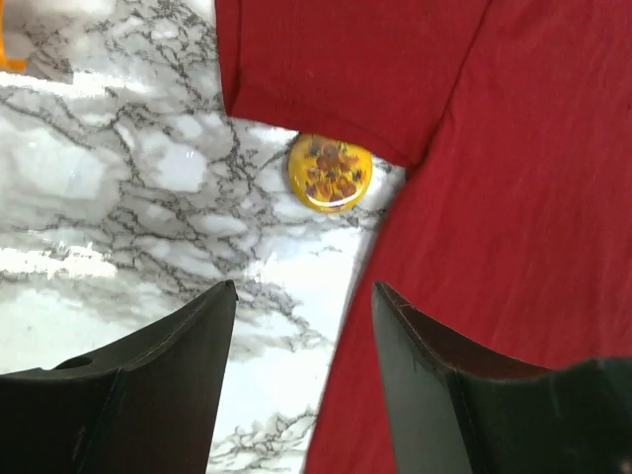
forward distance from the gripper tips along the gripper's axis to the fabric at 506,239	7.8 cm.
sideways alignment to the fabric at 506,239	Right 12.7 cm.
